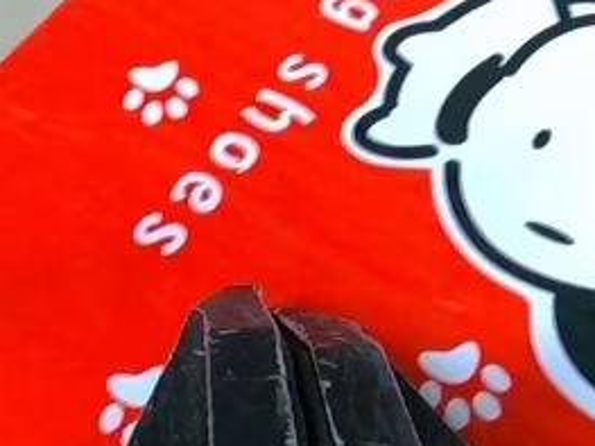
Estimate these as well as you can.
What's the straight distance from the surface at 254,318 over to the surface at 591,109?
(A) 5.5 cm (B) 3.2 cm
A
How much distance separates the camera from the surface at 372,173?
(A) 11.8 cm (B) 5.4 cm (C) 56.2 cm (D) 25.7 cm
A
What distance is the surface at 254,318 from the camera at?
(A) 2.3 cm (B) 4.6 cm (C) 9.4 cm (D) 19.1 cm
C
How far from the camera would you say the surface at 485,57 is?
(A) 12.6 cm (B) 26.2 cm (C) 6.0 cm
A
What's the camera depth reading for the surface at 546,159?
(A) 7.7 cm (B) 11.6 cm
B
